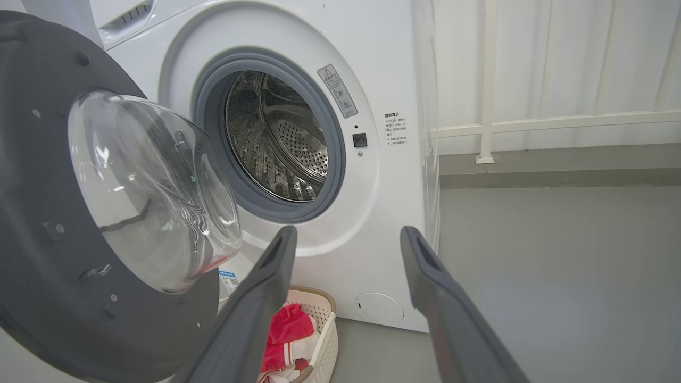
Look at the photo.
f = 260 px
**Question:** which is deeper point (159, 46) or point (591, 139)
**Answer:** Point (591, 139)

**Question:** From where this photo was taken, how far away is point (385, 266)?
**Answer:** 19.3in

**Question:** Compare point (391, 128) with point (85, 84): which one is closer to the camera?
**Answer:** Point (85, 84)

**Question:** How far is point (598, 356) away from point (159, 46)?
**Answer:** 38.4in

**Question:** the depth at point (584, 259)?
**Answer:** 25.8in

